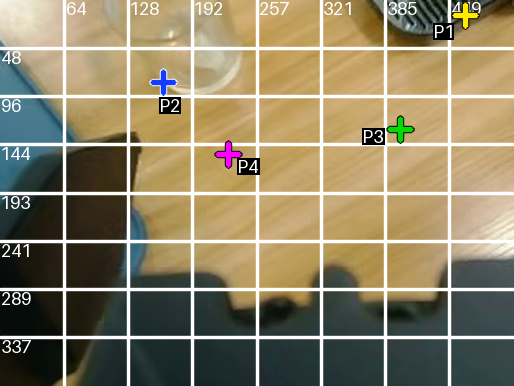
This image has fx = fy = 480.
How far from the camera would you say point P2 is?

34.9 cm

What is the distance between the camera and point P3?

32.6 cm

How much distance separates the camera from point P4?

34.1 cm

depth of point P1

31.3 cm

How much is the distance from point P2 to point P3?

17.0 cm

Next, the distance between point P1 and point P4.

19.1 cm

